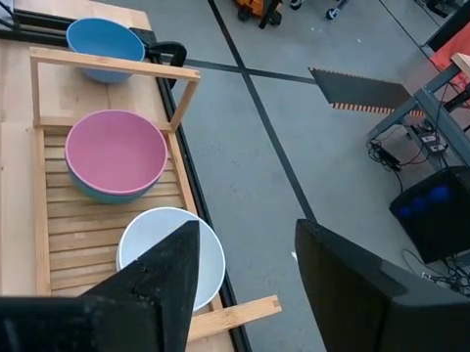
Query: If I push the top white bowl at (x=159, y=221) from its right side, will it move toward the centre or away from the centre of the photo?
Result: away from the centre
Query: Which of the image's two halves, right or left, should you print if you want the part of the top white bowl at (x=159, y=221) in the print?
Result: left
